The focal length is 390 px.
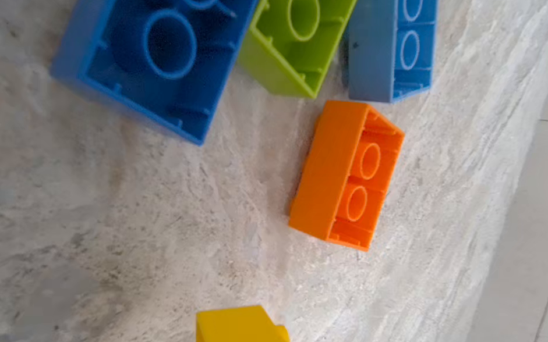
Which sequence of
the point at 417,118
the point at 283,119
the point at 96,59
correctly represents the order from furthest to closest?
the point at 417,118, the point at 283,119, the point at 96,59

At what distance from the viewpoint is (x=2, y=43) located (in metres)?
0.081

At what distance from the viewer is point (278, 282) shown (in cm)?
16.0

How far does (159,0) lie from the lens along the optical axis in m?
0.088

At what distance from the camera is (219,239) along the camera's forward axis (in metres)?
0.133

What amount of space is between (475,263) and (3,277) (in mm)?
377

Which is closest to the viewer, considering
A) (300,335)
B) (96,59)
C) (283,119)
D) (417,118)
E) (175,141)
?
(96,59)

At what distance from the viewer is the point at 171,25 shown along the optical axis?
3.42 inches

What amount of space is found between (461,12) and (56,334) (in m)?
0.241

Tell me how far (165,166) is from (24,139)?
1.44 inches

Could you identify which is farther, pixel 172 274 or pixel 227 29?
pixel 172 274

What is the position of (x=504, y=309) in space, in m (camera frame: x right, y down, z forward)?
(0.242, 0.137, 0.414)

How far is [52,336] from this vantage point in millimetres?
98

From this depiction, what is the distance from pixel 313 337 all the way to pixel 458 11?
18.1 cm

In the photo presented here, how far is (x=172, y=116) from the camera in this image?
96mm

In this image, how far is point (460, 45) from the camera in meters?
0.237

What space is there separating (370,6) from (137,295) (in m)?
0.122

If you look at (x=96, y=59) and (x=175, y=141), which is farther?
(x=175, y=141)

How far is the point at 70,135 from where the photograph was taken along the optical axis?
9.3cm

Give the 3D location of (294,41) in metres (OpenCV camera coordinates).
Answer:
(0.006, -0.034, 0.114)

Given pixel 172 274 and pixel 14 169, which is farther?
pixel 172 274

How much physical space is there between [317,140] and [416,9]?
0.187ft

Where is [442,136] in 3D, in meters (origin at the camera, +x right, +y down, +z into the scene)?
(0.102, -0.018, 0.244)
